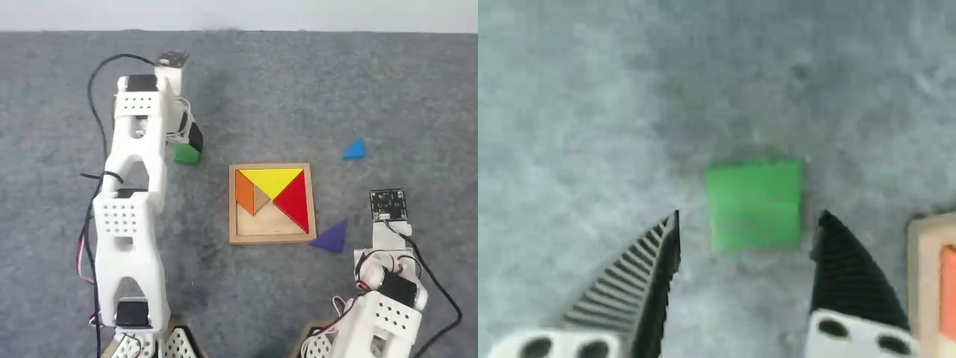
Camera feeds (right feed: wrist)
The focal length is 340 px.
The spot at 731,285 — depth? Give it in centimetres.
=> 16.5 centimetres
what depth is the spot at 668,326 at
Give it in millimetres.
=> 173 millimetres
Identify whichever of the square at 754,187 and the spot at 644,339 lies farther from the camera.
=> the square at 754,187
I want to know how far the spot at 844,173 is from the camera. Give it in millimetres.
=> 151 millimetres
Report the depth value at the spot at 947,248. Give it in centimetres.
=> 14.2 centimetres
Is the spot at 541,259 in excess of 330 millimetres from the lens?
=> no
